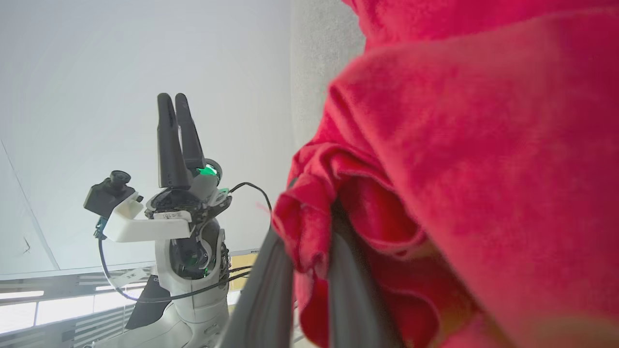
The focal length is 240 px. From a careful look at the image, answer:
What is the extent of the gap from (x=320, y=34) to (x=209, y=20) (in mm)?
433

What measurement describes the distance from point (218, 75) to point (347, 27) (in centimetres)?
48.5

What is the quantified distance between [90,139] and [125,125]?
97 millimetres

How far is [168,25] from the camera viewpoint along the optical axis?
54.7 centimetres

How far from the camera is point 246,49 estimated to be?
596mm

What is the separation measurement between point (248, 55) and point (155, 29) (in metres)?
0.221

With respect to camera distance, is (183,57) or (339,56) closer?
(339,56)

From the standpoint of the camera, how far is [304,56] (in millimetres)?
342

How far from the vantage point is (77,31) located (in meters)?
0.512

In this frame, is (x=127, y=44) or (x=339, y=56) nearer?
(x=339, y=56)

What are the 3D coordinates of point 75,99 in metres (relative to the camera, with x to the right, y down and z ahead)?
(-0.571, -0.176, 0.551)

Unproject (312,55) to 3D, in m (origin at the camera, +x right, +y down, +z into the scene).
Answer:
(0.005, -0.152, 0.309)

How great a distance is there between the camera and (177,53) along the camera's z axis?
0.568m

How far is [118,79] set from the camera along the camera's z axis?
22.02 inches

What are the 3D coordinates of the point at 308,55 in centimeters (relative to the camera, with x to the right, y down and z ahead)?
(0.0, -16.2, 32.8)

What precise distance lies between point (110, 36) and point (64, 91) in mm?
177

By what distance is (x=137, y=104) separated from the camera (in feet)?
1.920

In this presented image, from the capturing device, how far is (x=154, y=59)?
1.846ft

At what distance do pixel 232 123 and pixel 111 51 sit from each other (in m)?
0.320

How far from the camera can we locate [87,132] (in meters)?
0.578
